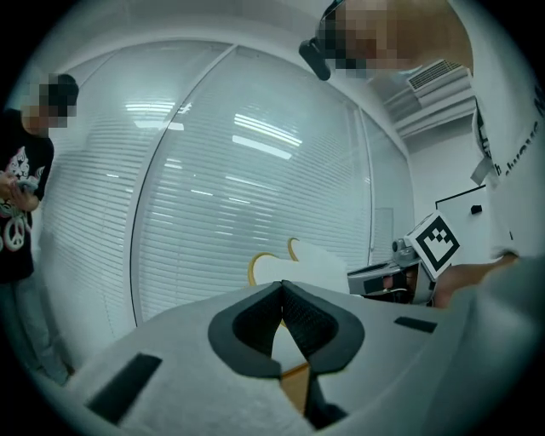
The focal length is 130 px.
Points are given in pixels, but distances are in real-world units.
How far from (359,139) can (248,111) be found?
0.781 metres

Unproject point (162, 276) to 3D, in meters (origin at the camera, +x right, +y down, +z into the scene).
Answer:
(-0.365, 0.188, 0.313)

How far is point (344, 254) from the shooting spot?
580mm

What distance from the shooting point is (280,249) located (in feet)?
1.530

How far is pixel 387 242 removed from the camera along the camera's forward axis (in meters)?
0.748

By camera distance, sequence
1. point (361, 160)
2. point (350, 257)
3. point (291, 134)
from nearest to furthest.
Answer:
point (291, 134), point (350, 257), point (361, 160)

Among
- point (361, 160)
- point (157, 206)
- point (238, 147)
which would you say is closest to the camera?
point (157, 206)

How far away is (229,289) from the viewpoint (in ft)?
1.287

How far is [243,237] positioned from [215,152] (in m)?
0.314

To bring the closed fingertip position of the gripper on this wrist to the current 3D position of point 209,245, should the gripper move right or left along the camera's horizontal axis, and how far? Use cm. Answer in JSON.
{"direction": "left", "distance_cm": 21.9}

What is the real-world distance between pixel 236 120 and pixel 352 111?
98.6 centimetres

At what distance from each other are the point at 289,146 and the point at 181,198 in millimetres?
466

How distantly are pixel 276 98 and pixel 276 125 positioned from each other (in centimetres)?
20.0

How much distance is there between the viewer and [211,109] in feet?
1.306

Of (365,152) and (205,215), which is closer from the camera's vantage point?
(205,215)

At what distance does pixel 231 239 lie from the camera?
0.407 m

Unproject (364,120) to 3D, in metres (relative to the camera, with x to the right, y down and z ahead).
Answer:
(0.738, -0.818, 0.795)

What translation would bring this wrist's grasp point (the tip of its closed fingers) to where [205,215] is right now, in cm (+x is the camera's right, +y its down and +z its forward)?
(-23.2, -6.3, 27.2)

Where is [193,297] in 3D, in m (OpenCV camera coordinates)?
(-0.273, 0.266, 0.346)

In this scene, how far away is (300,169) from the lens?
52.3 cm

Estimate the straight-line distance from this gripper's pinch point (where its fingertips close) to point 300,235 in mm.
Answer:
399

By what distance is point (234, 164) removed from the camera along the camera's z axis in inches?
16.74

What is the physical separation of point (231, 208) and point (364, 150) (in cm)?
95.5

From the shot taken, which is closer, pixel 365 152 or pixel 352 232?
pixel 352 232

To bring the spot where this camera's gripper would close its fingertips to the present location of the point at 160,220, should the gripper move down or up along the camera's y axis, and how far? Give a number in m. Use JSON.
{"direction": "up", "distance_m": 0.047}

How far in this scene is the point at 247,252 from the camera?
1.388 ft

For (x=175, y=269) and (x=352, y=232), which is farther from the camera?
(x=352, y=232)
